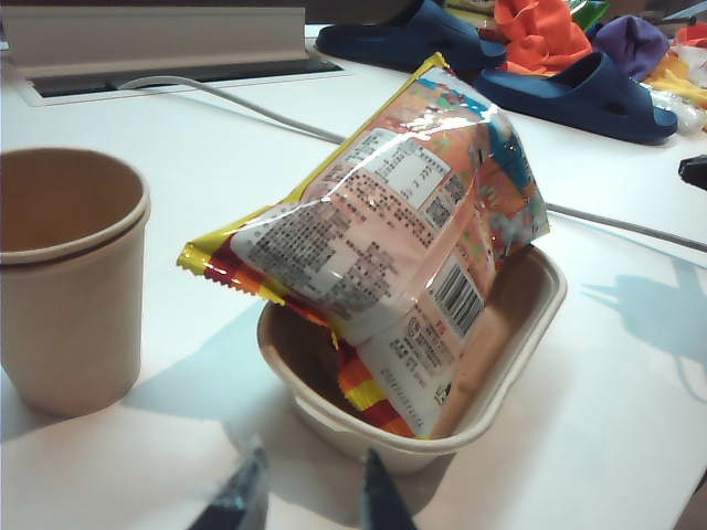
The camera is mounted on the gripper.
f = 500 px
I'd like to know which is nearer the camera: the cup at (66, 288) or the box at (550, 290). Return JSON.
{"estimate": "cup"}
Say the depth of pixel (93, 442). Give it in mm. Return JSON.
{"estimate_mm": 217}
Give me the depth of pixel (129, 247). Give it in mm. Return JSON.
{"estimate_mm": 190}
